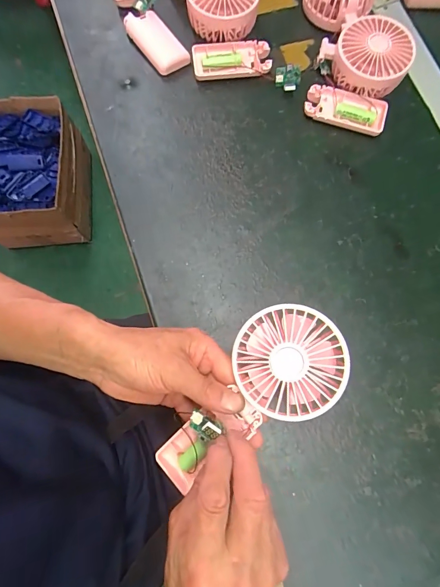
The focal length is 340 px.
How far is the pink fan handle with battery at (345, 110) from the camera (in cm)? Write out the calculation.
Opposite edges: (306, 99), (385, 120)
True span ≈ 9.9 cm
Span in the image = √((385 - 306)² + (120 - 99)²) = 82 px
Distance from the camera = focal length × true span / span in the image = 340 × 9.9 / 82 = 41.0 cm
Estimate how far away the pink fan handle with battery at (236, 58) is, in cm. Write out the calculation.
Opposite edges: (193, 66), (272, 60)
True span ≈ 9.7 cm
Span in the image = √((272 - 193)² + (66 - 60)²) = 79 px
Distance from the camera = focal length × true span / span in the image = 340 × 9.7 / 79 = 41.7 cm
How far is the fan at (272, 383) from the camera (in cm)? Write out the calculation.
Opposite edges: (155, 455), (346, 342)
True span ≈ 17.5 cm
Span in the image = √((346 - 155)² + (455 - 342)²) = 222 px
Distance from the camera = focal length × true span / span in the image = 340 × 17.5 / 222 = 26.8 cm
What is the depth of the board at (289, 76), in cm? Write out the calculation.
Opposite edges: (288, 64), (288, 91)
True span ≈ 3.2 cm
Span in the image = 91 - 64 = 27 px
Distance from the camera = focal length × true span / span in the image = 340 × 3.2 / 27 = 40.3 cm
